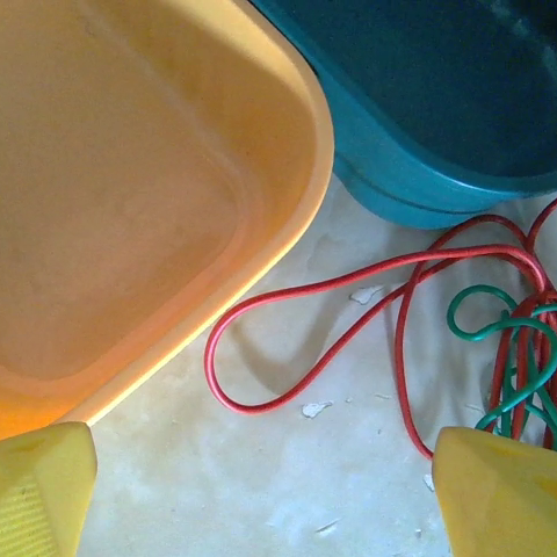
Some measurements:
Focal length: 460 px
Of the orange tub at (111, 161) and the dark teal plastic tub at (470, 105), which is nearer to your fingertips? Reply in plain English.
Of the orange tub at (111, 161) and the dark teal plastic tub at (470, 105), the one with less distance to the fingertips is the orange tub.
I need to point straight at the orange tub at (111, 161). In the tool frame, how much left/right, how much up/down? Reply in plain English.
The sideways and vertical offset from the gripper's axis to the orange tub at (111, 161) is 2.5 inches left and 1.3 inches up.
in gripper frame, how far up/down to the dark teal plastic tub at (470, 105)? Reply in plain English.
The up/down move of the end effector in its own frame that lines it up with the dark teal plastic tub at (470, 105) is 2.1 inches up.
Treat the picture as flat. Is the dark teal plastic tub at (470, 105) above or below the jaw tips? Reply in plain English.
The dark teal plastic tub at (470, 105) appears above the jaw tips in the picture.
